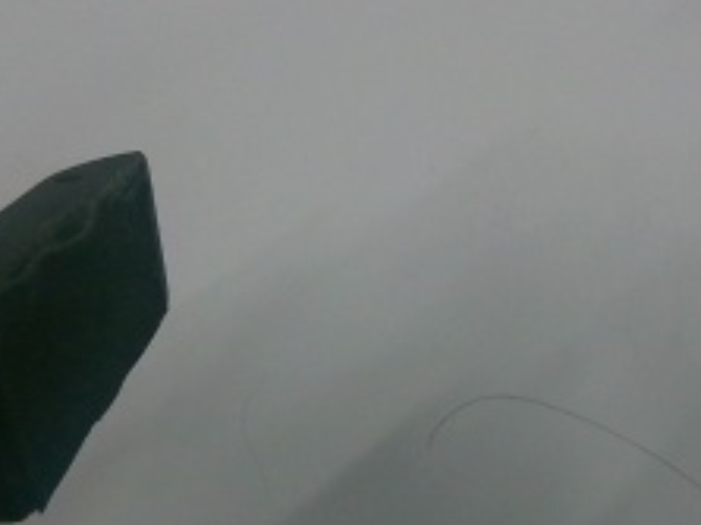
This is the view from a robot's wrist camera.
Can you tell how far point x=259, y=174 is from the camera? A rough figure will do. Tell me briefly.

The distance from the camera to point x=259, y=174 is 171 millimetres.

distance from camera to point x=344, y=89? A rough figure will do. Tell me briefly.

Judging by eye, point x=344, y=89 is 184 millimetres from the camera.

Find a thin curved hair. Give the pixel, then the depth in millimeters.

x=605, y=429, 124 millimetres

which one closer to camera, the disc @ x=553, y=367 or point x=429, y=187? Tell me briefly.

I can't tell, because I don't see any disc.

